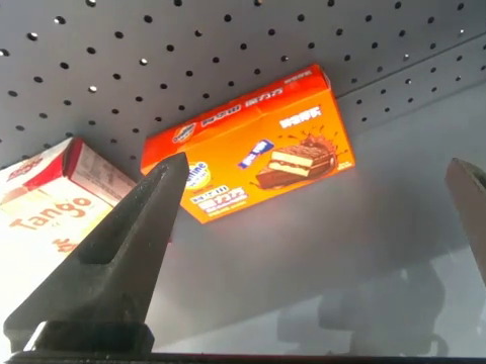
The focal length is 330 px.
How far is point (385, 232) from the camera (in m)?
0.285
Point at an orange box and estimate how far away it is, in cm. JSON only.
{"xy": [264, 146], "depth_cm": 29.2}
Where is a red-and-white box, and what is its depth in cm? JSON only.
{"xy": [58, 191], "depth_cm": 26.8}
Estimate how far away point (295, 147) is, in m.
0.300
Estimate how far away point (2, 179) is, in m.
0.284
